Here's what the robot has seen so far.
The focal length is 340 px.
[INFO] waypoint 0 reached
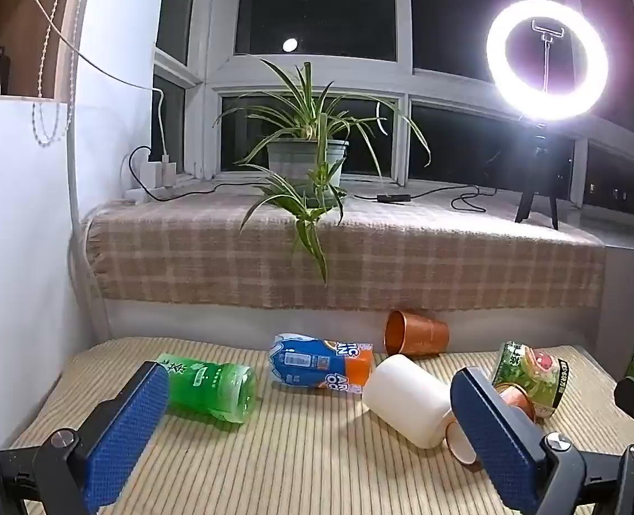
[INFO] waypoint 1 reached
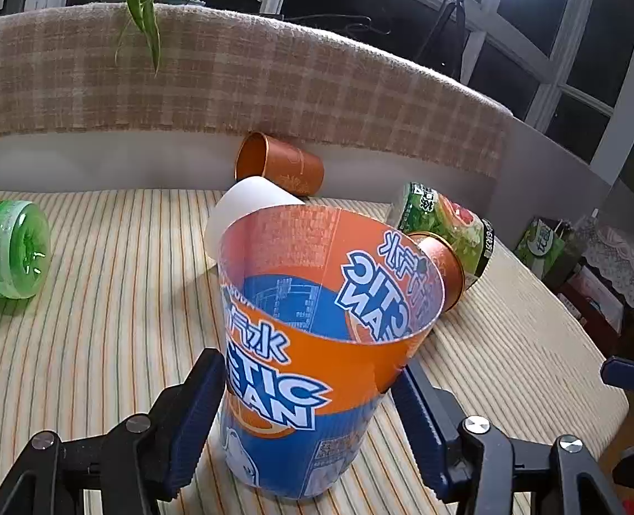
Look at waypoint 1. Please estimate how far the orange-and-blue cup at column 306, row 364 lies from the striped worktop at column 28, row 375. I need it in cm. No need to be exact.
I'd say 18 centimetres.

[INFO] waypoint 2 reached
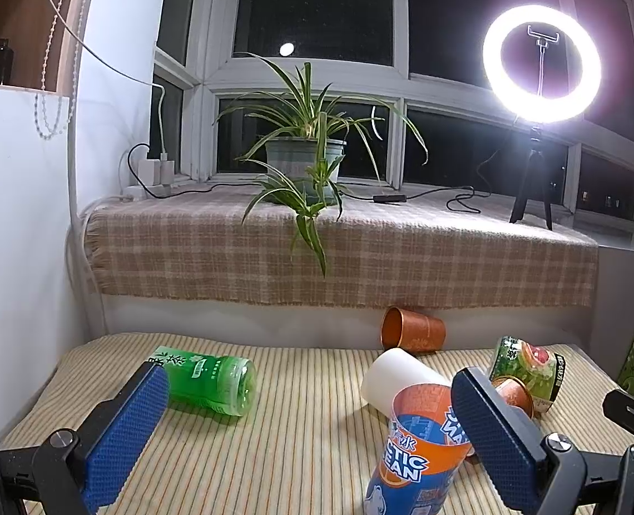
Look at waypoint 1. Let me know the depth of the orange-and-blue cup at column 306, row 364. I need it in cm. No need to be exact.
8 centimetres or so.

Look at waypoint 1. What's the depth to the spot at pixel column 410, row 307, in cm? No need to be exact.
The depth is 11 centimetres.

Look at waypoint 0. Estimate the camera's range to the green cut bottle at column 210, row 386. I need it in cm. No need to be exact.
It's 32 centimetres away.

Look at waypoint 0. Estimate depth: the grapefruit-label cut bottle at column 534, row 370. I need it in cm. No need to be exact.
Maybe 33 centimetres.

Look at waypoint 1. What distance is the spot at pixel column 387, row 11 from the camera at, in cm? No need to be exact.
It's roughly 102 centimetres from the lens.

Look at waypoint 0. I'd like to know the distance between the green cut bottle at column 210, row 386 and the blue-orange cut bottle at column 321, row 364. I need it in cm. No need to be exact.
About 13 centimetres, straight-line.

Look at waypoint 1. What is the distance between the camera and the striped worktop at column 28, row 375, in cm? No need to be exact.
About 14 centimetres from the camera.

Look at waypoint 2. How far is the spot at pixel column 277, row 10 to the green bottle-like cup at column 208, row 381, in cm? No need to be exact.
Somewhere around 127 centimetres.

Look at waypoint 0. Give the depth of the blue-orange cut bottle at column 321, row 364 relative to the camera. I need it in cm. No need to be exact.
The camera is 39 centimetres from the blue-orange cut bottle at column 321, row 364.

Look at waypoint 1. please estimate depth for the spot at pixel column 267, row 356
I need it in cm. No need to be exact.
Its depth is about 8 centimetres.

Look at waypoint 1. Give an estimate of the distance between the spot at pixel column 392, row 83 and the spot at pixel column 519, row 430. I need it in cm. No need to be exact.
Best guess: 40 centimetres.

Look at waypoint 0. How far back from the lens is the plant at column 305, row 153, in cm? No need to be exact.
I'd say 55 centimetres.

